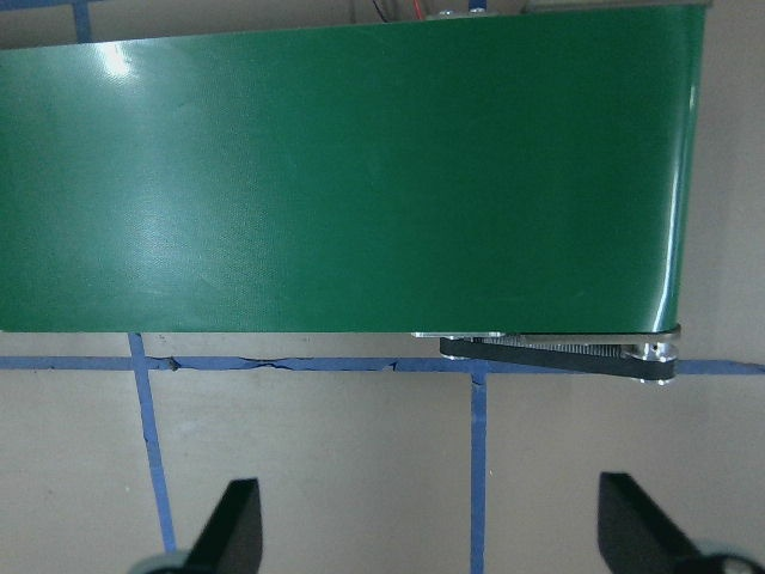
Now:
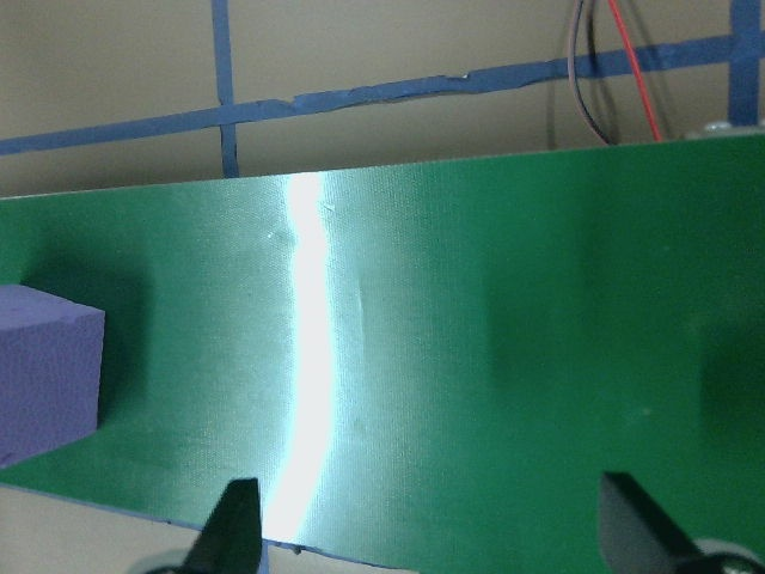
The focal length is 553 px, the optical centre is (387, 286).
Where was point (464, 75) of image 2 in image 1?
out of view
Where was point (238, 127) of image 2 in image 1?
[90, 6]
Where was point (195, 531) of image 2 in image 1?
[84, 369]
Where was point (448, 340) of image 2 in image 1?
[281, 160]
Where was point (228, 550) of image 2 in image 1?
on the gripper
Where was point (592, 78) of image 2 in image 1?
out of view
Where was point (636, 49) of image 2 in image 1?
out of view
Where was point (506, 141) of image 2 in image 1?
[319, 22]
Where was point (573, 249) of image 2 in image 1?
[359, 90]
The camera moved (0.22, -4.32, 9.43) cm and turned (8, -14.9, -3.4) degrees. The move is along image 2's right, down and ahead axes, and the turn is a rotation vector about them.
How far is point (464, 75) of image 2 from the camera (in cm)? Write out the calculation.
Same point in image 1: out of view, so can't triangulate
Depth ≈ 24.4 cm
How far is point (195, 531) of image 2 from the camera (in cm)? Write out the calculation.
Same point in image 1: (84, 369)
Lens distortion: small
With the camera's turn undone = (84, 369) rotated by (-8, 14.9, 3.4) degrees = (240, 425)
Parallax in y = 425 - 531 = -106 px
Pixels from centre = 425 - 286 = 139 px
Depth = (focal length × move down - pixels from centre × move ahead) / parallax = (553 × (-4.32) - 139 × 9.43) / (-106) = (-2388.96 - 1310.77) / (-106) = -3699.73 / (-106) = 34.9 cm
